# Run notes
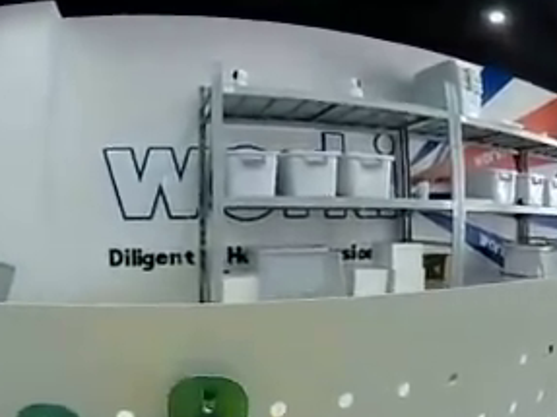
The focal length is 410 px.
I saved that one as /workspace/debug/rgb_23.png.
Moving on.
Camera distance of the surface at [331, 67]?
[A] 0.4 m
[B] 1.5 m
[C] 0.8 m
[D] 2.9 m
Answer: D
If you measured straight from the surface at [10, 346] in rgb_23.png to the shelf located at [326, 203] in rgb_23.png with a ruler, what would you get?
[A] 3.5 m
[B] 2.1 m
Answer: B
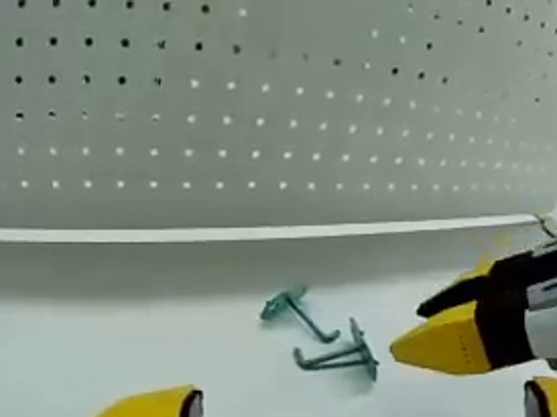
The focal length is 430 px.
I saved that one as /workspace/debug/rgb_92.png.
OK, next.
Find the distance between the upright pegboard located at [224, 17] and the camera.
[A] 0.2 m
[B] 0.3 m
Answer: B
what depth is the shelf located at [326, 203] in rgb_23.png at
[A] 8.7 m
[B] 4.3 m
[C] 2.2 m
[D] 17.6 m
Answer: C
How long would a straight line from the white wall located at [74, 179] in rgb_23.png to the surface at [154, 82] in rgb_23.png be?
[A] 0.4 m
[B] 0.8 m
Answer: B
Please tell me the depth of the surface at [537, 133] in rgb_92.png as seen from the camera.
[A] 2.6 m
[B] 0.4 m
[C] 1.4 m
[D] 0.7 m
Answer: B
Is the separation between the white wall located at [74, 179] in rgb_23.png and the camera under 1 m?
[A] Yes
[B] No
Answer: B
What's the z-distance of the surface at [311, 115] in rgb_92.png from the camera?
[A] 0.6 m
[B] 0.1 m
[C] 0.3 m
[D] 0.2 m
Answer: C
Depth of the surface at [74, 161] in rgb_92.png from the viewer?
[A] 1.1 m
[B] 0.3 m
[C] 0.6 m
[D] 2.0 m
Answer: B
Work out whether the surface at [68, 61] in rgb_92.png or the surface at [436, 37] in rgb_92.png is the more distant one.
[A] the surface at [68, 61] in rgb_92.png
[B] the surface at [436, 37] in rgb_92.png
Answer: B
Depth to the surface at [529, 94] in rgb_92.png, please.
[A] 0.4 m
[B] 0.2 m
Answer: A
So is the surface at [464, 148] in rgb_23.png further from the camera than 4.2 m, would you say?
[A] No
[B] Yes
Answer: A
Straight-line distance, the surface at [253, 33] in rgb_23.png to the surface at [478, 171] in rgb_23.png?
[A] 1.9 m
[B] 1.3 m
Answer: A
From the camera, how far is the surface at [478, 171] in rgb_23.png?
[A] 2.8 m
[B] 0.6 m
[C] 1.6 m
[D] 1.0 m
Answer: A
